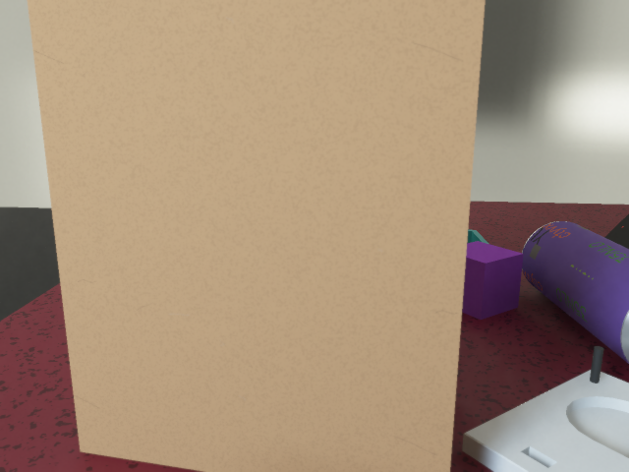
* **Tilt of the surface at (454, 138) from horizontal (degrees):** 90
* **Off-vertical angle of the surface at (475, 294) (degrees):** 0
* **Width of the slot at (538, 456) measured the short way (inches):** 0.2
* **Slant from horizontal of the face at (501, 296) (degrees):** 90
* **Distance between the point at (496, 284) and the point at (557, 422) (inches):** 5.4
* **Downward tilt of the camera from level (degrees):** 15
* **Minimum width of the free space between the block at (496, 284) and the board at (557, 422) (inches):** 3.4
